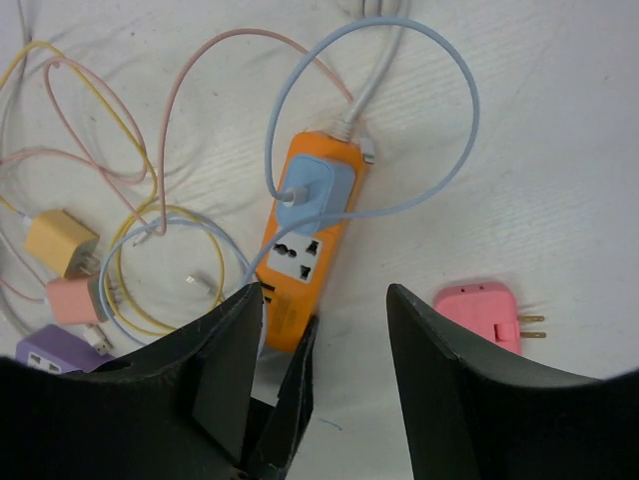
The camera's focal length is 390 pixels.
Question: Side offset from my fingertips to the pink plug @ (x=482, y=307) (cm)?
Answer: right by 10.8

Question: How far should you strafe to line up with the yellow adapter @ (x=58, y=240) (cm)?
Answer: left by 21.7

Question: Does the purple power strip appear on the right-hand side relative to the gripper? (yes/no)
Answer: no

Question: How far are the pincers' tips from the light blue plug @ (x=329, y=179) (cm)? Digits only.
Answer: 8.3

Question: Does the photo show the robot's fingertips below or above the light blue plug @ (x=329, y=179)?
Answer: below

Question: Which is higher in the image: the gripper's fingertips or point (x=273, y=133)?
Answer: point (x=273, y=133)

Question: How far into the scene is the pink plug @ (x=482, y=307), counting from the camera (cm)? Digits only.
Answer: 26.9

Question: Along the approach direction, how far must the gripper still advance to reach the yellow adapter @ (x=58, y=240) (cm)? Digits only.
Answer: 12.3

